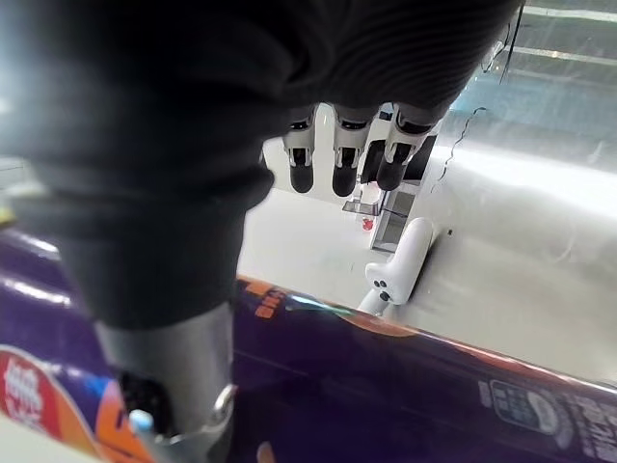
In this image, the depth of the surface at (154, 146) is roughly 4.3 centimeters.
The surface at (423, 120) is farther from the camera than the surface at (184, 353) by 5.8 centimeters.
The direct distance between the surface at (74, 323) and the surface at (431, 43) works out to 12.0 centimeters.
